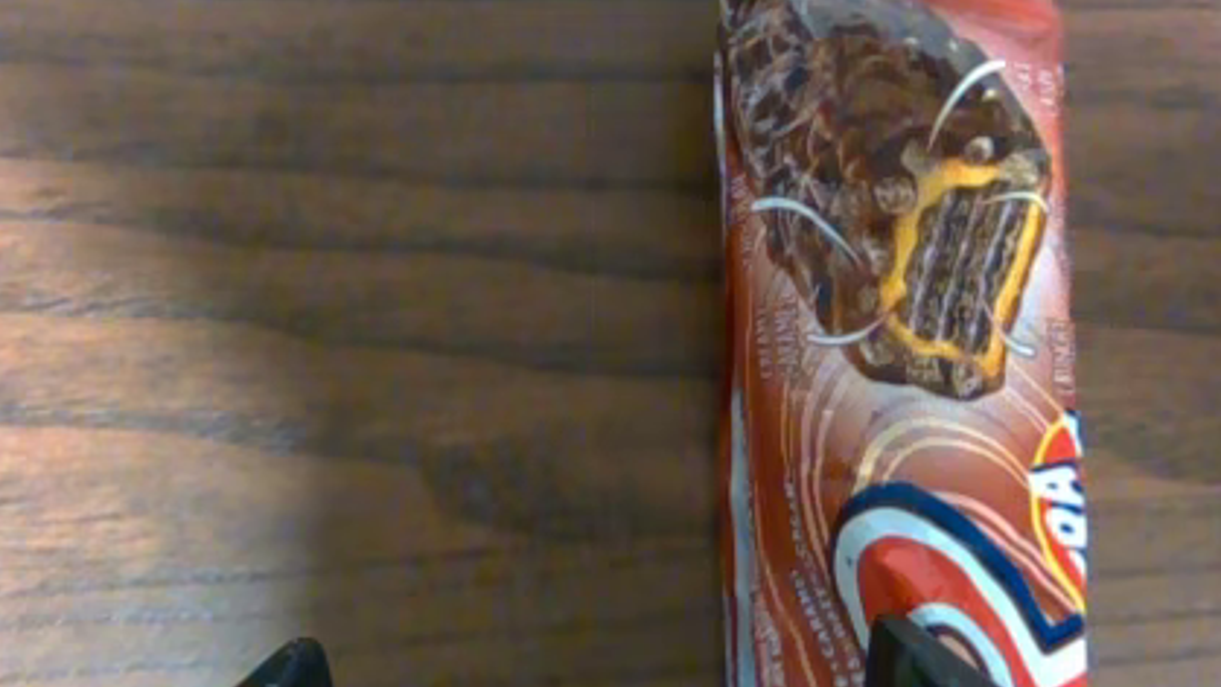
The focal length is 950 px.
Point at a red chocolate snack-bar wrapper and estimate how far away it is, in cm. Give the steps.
Pixel: (898, 443)
Opposite edges: (731, 375), (1075, 372)
Size in the image = √((1075 − 731)² + (375 − 372)²) = 344 px
Physical size ≈ 3.7 cm
Distance from the camera = focal length × physical size ÷ size in the image = 950 × 3.7 ÷ 344 = 10.2 cm
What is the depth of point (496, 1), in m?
0.132
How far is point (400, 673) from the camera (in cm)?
12.0
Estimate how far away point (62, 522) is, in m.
0.120
